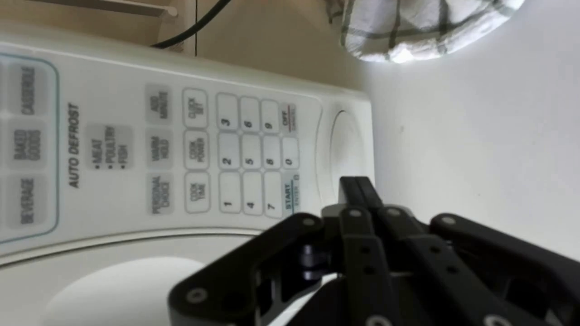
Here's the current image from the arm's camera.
At what distance from the camera does the large rounded button appear? (in millimetres) Reply in plain English.
Answer: The large rounded button sits 209mm from the camera.
Give me the range from the camera to the spot at pixel (250,156). (in millimetres) Reply in plain English.
Answer: Along the camera's viewing axis, the spot at pixel (250,156) is 168mm out.
Can you tell how far the spot at pixel (355,198) is from the camera? (in millimetres) Reply in plain English.
Answer: From where the picture was taken, the spot at pixel (355,198) is about 143mm away.
What's the straight distance from the control strip at pixel (135,189) over to the spot at pixel (287,46)? (in millimetres) Reply in plain English.
Answer: The direct distance between the control strip at pixel (135,189) and the spot at pixel (287,46) works out to 253mm.
Where in the image do you see the can, and how far from the camera (in millimetres)?
Answer: I can't see the can here.
